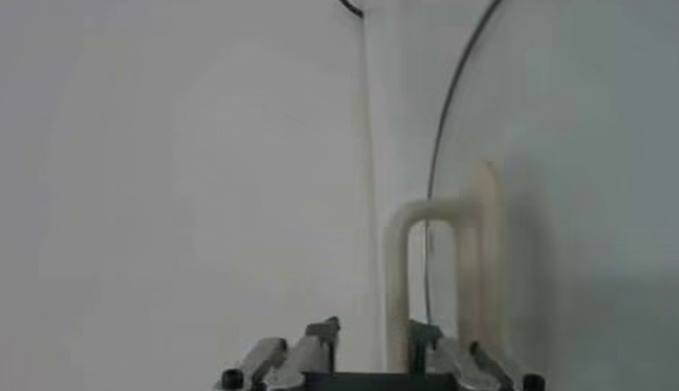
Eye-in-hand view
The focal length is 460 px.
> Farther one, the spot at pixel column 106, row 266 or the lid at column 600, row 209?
the spot at pixel column 106, row 266
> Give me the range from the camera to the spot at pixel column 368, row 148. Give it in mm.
538 millimetres
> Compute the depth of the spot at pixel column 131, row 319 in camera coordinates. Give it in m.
0.483 metres
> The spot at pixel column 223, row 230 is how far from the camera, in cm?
50.8 centimetres
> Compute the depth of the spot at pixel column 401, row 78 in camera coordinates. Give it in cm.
40.9 centimetres
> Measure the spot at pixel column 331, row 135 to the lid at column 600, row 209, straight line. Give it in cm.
38.5 centimetres
